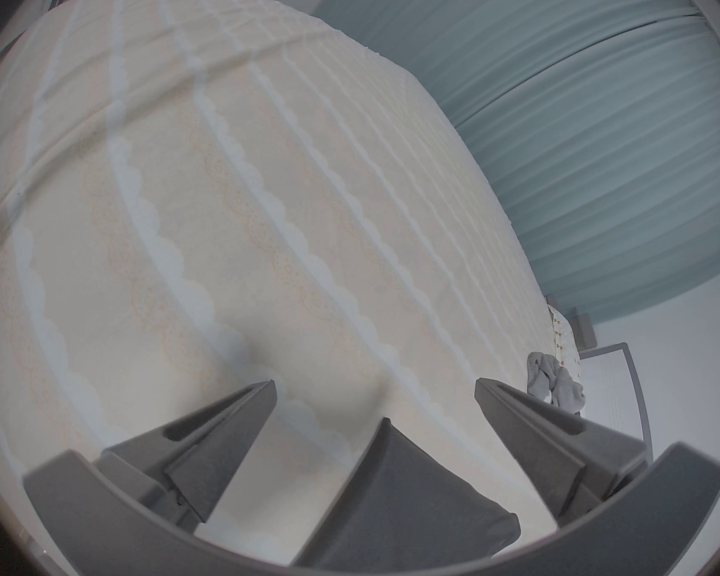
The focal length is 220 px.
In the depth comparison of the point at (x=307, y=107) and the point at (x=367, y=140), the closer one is the point at (x=307, y=107).
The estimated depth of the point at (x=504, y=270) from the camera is 49.9 centimeters.
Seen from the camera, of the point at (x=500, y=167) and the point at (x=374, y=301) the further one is the point at (x=500, y=167).
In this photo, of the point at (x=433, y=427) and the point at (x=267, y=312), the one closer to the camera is the point at (x=267, y=312).
